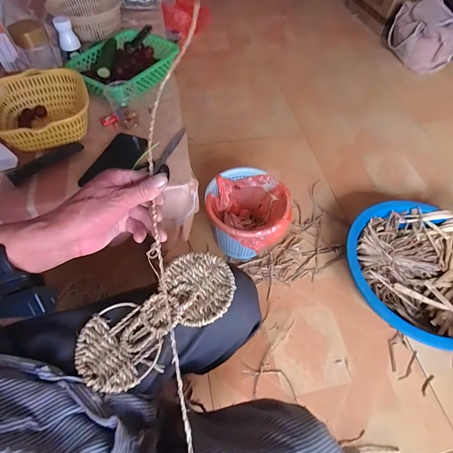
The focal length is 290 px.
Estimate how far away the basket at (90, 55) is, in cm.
73.7
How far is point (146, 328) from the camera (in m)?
0.38
